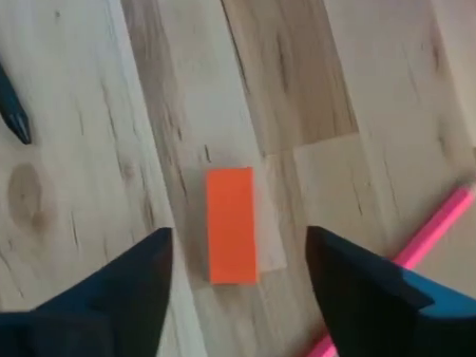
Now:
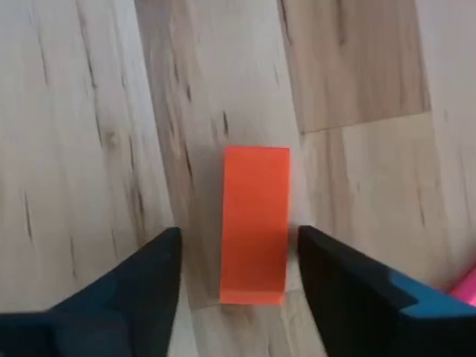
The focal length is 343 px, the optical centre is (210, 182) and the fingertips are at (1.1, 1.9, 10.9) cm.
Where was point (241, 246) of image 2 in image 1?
[222, 240]
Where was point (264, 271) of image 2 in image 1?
[241, 259]
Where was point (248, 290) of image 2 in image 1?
[231, 274]
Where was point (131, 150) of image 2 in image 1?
[142, 177]
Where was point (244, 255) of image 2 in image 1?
[223, 244]
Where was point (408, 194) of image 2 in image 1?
[348, 193]
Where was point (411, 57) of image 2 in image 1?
[339, 93]
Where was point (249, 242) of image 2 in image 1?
[226, 234]
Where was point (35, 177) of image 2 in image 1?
[78, 200]
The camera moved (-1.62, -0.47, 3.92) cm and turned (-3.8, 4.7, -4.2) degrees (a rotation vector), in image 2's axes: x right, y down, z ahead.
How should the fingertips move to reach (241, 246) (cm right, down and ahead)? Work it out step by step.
In image 1: (222, 240)
Lens distortion: small
Without the rotation = (222, 240) rotated by (3.8, -4.7, 4.2) degrees = (190, 217)
Parallax in x = 190 - 241 = -51 px
Pixels from centre = 190 - 210 = -20 px
Depth = (focal length · move right - pixels from centre · move ahead) / parallax = (343 · (-1.62) - (-20) · 3.92) / (-51) = (-555.66 - (-78.4)) / (-51) = -477.26 / (-51) = 9.4 cm
Right of the camera = (x - centre x) · depth / focal length = (241 - 210) · 9.4 / 343 = 0.8 cm
Down from the camera = (y - centre y) · depth / focal length = (246 - 182) · 9.4 / 343 = 1.8 cm
Offset = (right, down, depth) - fingertips = (0.8, 1.8, 9.4) - (1.1, 1.9, 10.9) = (-0.3, -0.1, -1.5) cm
Would closing now pinch that exact spot? yes
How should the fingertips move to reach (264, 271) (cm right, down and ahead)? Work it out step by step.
In image 1: (241, 259)
Lens distortion: small
Without the rotation = (241, 259) rotated by (3.8, -4.7, 4.2) degrees = (208, 236)
Parallax in x = 208 - 264 = -56 px
Pixels from centre = 208 - 210 = -2 px
Depth = (focal length · move right - pixels from centre · move ahead) / parallax = (343 · (-1.62) - (-2) · 3.92) / (-56) = (-555.66 - (-7.84)) / (-56) = -547.82 / (-56) = 9.8 cm
Right of the camera = (x - centre x) · depth / focal length = (264 - 210) · 9.8 / 343 = 1.5 cm
Down from the camera = (y - centre y) · depth / focal length = (271 - 182) · 9.8 / 343 = 2.5 cm
Offset = (right, down, depth) - fingertips = (1.5, 2.5, 9.8) - (1.1, 1.9, 10.9) = (0.4, 0.6, -1.1) cm
Would closing now pinch that exact spot? yes
